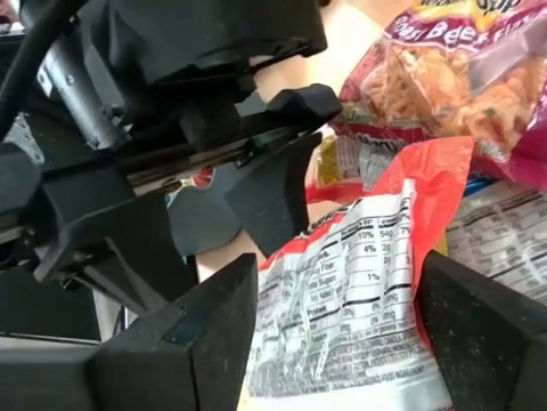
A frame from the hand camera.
Q: If you stretched a string from the spot at pixel (450, 71) straight to the spot at pixel (190, 107), how long would it be? Tell me briefly.
A: About 0.101 m.
Q: Quick one: the spot at pixel (177, 29) or the spot at pixel (211, 305), which is farther out from the camera? Answer in a sentence.
A: The spot at pixel (177, 29) is the farther one.
Q: The spot at pixel (450, 71) and the spot at pixel (337, 337): which of them is farther from the lens? Answer in a sentence.
A: That would be the spot at pixel (450, 71).
Q: Is it the case that the spot at pixel (377, 61) lies farther from the camera than the spot at pixel (385, 246)? (Y/N)
A: Y.
Q: Depth estimate for the spot at pixel (190, 107), please. Tell me briefly.
A: Estimated at 0.142 m.
